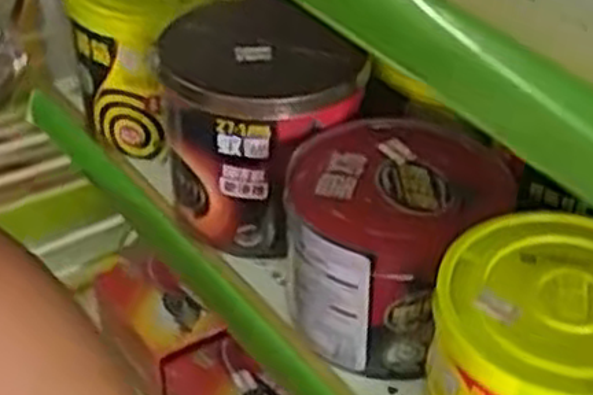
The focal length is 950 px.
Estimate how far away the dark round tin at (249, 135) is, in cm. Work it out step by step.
Endpoints: (259, 0), (261, 258)
Physical span: about 18.1 cm
Span in pixels = sqrt((261 - 259)^2 + (258 - 0)^2) = 258 px
Distance = focal length * physical span / span in pixels = 950 * 18.1 / 258 = 66.6 cm
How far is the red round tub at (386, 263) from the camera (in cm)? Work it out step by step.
Endpoints: (401, 117), (401, 379)
Physical span: about 16.4 cm
Span in pixels = 379 - 117 = 262 px
Distance = focal length * physical span / span in pixels = 950 * 16.4 / 262 = 59.5 cm
